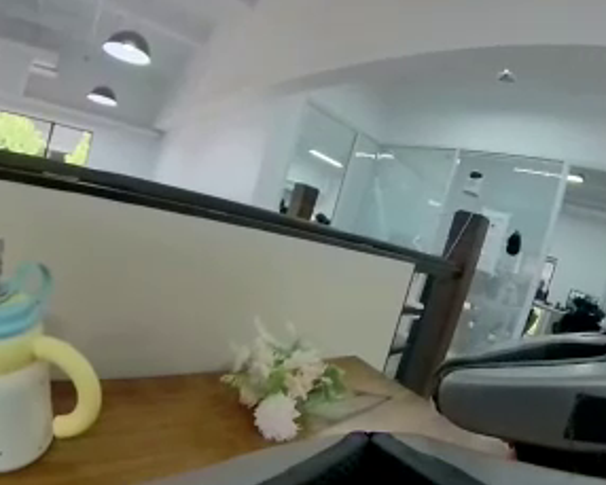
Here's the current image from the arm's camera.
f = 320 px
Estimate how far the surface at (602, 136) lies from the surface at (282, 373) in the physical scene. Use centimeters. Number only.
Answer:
351.8
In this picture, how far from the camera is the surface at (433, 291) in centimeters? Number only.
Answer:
124.8
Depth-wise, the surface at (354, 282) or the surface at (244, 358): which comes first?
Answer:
surface at (244, 358)
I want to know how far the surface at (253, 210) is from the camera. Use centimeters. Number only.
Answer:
61.4
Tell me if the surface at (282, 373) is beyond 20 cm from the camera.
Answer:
yes
